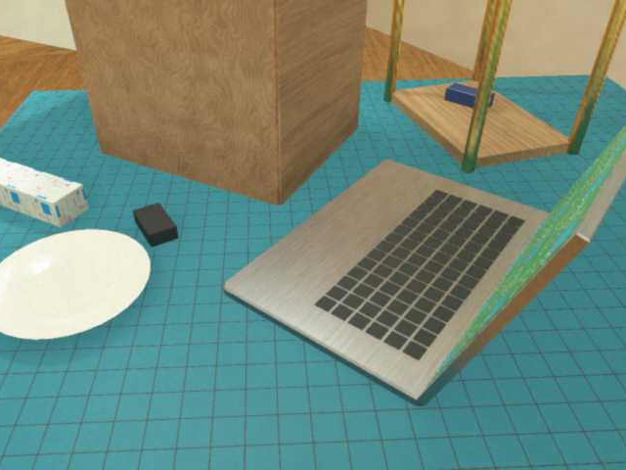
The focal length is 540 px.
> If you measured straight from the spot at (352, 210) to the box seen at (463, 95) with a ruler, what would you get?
0.362 m
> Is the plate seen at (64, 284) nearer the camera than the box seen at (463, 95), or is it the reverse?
the plate
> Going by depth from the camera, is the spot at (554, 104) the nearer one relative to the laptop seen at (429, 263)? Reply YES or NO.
NO
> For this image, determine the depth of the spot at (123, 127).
0.732 m
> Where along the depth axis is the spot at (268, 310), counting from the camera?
0.513 m
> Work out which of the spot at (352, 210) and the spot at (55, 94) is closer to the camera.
the spot at (352, 210)
